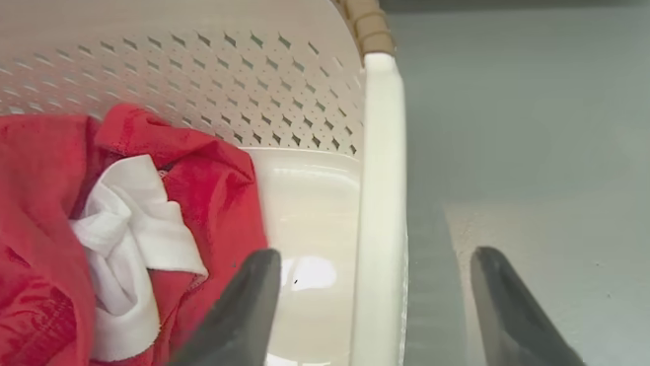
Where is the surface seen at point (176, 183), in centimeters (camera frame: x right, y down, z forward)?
(-7.4, 0.1, 26.0)

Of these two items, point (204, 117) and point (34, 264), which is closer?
point (34, 264)

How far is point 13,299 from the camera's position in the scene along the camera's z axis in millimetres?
206

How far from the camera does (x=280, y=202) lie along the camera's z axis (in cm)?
27.0

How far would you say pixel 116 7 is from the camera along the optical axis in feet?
0.755

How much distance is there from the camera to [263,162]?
0.906 feet

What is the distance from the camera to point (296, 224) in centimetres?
26.4

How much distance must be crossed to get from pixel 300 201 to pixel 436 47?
12.2cm

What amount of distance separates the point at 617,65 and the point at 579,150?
0.051 meters

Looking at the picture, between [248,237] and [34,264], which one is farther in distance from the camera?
[248,237]

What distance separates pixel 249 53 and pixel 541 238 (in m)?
0.165

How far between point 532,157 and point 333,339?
14.0cm

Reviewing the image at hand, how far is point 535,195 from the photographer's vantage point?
0.797ft

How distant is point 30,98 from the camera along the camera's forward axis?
0.903 feet

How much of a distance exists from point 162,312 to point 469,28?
22.7 centimetres

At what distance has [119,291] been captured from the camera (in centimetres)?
21.7

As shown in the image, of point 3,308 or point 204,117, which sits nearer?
point 3,308

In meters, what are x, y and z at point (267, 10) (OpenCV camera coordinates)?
(-0.022, -0.068, 0.210)

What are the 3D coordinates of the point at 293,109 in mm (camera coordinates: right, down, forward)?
(-14, -35, 250)

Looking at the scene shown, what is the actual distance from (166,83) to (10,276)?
0.367 feet

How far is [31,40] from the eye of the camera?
0.252 metres
